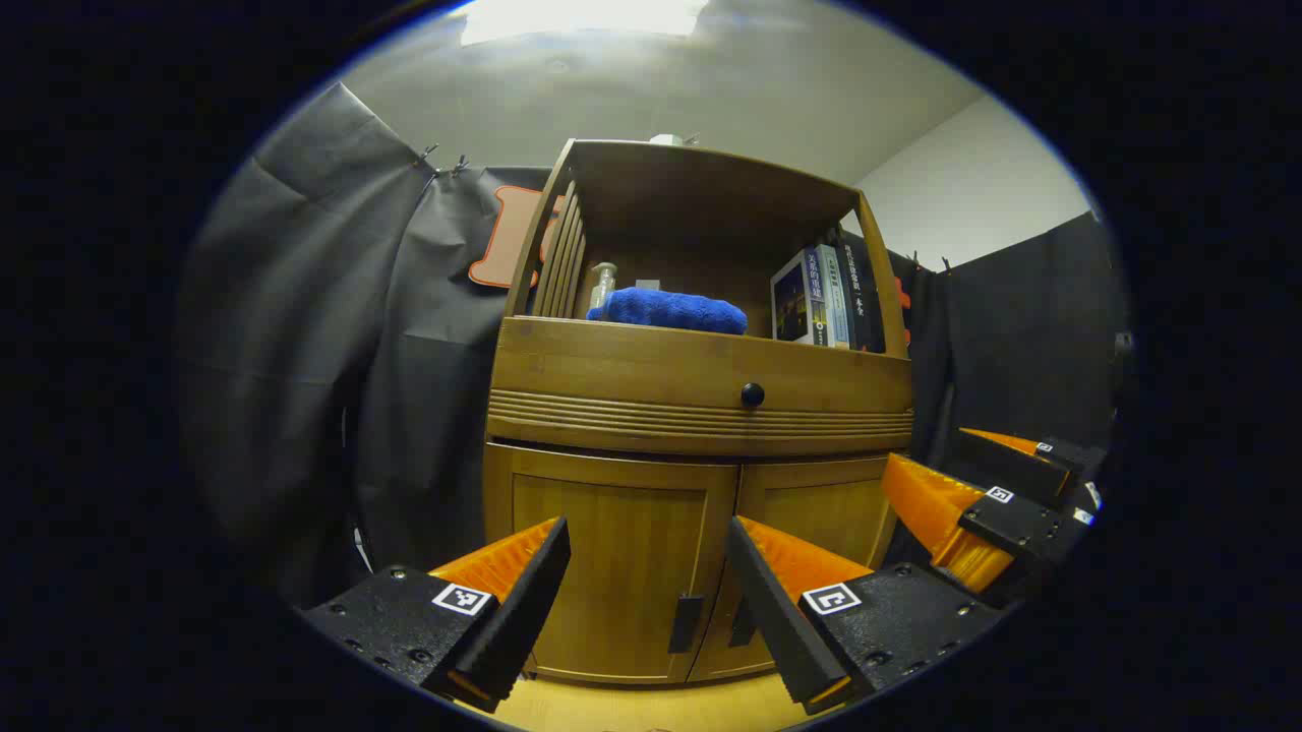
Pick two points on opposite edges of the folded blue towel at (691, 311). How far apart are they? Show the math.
Physical span ≈ 17.8 cm
Opposite edges: (605, 302), (747, 317)
Span in the image = √((747 - 605)² + (317 - 302)²) = 143 px
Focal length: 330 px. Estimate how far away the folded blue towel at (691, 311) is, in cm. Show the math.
Depth = focal length · physical span / span in the image = 330 · 17.8 / 143 = 41.1 cm
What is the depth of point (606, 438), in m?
0.317
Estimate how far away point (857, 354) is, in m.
0.366
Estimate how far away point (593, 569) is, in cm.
29.0
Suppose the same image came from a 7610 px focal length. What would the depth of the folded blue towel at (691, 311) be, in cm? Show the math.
Depth = focal length · physical span / span in the image = 7610 · 17.8 / 143 = 947.3 cm
